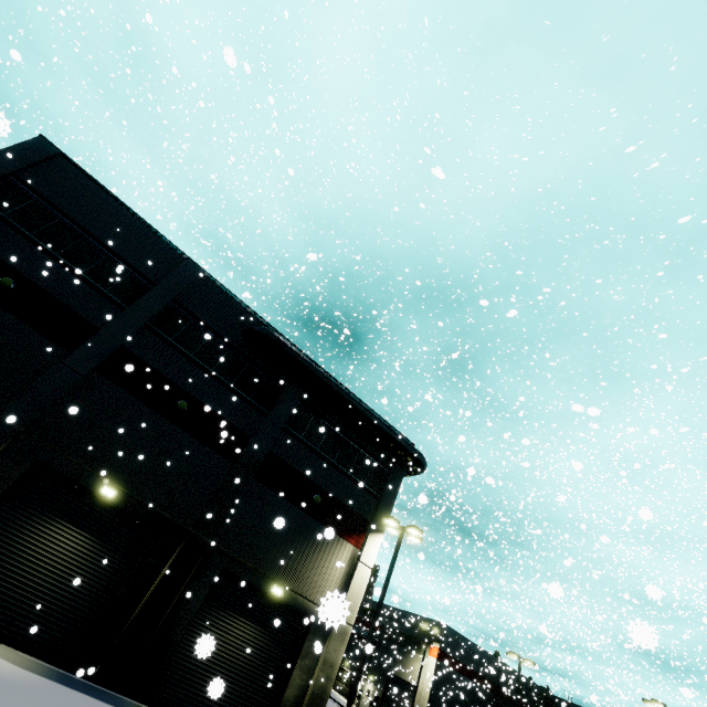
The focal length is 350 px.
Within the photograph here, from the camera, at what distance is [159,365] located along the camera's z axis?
15891 mm

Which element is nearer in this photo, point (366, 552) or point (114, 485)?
point (114, 485)

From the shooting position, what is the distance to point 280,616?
1554 centimetres

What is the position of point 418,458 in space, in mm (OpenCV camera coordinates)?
(3830, 6253, 20953)

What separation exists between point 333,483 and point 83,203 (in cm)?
1808

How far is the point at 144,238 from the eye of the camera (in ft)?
57.2

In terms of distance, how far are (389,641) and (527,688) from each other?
1866 cm

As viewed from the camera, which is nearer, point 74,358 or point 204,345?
point 74,358

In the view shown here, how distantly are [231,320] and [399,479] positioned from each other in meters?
13.2

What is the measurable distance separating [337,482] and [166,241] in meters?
15.3

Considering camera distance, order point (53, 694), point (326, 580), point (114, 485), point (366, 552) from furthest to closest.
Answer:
1. point (366, 552)
2. point (326, 580)
3. point (114, 485)
4. point (53, 694)

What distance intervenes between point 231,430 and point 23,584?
8211mm

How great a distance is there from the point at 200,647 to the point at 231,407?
15.7 m

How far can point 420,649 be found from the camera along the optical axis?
41.8m

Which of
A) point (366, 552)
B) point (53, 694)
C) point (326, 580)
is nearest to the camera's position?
point (53, 694)

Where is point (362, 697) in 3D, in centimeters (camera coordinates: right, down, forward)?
(115, 4198, 4312)

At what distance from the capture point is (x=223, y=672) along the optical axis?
1380 cm

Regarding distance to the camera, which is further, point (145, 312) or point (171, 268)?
point (171, 268)

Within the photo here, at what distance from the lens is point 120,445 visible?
14.1 metres

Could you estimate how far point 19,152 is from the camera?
1537 cm

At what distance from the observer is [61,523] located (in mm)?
12617

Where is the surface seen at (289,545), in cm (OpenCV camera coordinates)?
(-296, 892, 1645)

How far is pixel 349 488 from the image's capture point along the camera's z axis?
19203 millimetres
